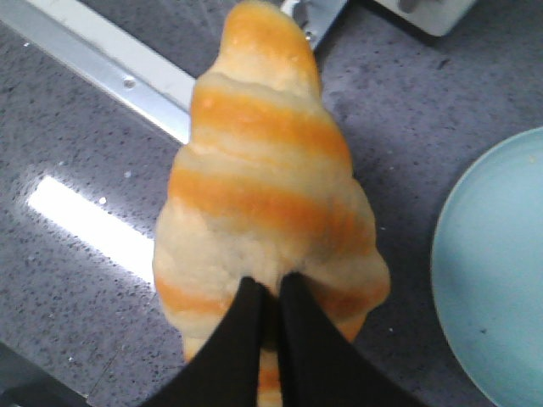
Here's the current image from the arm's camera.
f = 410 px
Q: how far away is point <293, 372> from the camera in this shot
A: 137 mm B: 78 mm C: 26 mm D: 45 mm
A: B
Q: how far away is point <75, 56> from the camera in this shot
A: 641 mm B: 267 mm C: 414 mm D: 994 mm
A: B
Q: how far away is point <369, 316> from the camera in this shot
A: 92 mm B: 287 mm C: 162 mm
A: B
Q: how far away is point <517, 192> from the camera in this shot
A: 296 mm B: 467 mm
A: A
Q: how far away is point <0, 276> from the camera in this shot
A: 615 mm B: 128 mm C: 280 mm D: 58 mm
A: C
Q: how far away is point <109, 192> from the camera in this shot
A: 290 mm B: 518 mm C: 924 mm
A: A
